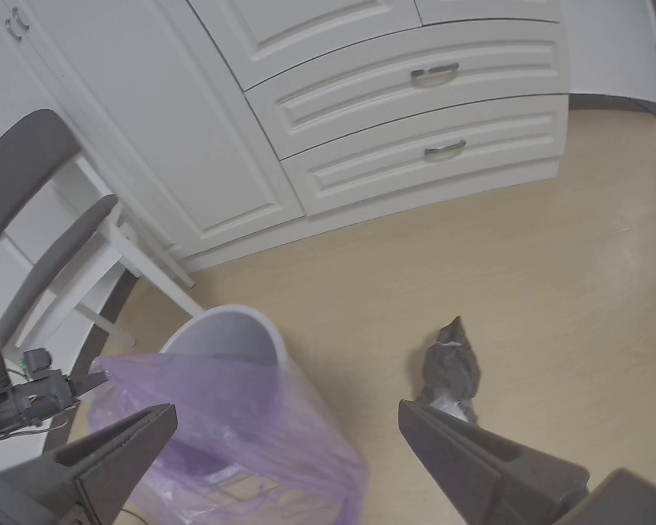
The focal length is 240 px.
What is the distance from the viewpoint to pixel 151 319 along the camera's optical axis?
754mm

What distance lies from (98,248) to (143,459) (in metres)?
0.42

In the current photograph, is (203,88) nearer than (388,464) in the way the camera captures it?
No

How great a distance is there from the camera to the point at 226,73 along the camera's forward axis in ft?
1.35

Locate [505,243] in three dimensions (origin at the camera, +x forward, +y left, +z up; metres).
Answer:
(0.524, -0.421, 0.052)

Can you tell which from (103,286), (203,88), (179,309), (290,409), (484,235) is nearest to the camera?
(290,409)

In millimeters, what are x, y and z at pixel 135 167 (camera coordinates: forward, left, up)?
(523, 521, 283)

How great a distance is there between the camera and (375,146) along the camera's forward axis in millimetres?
556

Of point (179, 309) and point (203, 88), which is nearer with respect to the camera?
point (203, 88)

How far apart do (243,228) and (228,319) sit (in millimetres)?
461

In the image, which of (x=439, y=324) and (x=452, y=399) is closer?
(x=452, y=399)

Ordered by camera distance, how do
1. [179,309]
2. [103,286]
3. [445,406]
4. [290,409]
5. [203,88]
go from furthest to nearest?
[103,286], [179,309], [203,88], [445,406], [290,409]

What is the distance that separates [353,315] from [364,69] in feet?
1.70

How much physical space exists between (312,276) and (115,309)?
1.00 metres

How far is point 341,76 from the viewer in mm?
443

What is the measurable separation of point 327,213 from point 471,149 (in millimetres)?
423

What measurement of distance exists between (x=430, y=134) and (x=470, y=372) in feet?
1.66

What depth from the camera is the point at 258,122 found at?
0.50 m

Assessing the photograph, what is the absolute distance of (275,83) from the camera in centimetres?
44.2

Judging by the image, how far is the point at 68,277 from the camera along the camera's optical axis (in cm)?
26.4

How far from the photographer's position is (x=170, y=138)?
0.49 metres

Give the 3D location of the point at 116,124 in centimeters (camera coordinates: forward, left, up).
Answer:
(42.9, 51.6, 37.6)

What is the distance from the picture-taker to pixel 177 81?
0.40 metres
